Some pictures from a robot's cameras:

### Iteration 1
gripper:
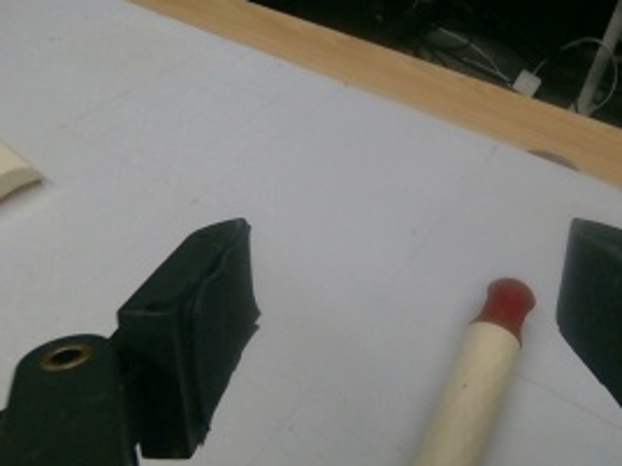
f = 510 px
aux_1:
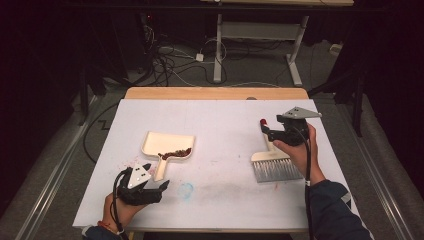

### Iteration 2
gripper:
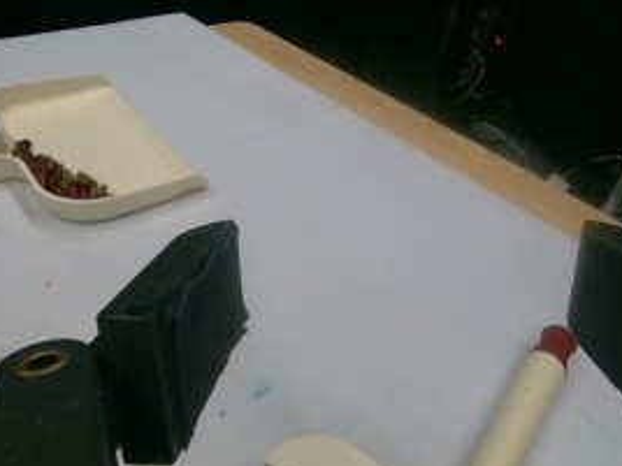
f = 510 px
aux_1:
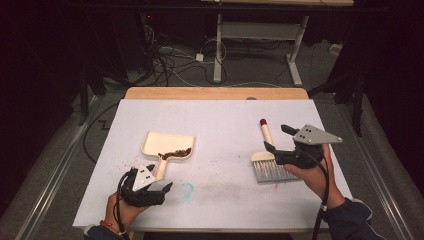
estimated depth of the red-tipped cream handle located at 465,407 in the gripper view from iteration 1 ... 18 centimeters
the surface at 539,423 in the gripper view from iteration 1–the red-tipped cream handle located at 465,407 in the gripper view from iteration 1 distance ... 4 centimeters
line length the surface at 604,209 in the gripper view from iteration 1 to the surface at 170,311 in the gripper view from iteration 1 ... 27 centimeters
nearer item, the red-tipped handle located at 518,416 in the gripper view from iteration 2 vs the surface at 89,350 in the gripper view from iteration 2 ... the surface at 89,350 in the gripper view from iteration 2
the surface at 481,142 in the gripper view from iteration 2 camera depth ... 186 centimeters
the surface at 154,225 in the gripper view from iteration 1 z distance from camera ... 28 centimeters
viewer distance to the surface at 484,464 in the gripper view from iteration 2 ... 22 centimeters
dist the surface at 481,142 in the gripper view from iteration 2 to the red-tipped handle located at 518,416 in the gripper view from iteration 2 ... 177 centimeters
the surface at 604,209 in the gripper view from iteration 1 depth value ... 27 centimeters
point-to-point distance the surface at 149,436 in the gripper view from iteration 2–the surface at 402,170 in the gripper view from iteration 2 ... 38 centimeters
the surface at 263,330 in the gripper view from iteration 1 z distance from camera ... 23 centimeters
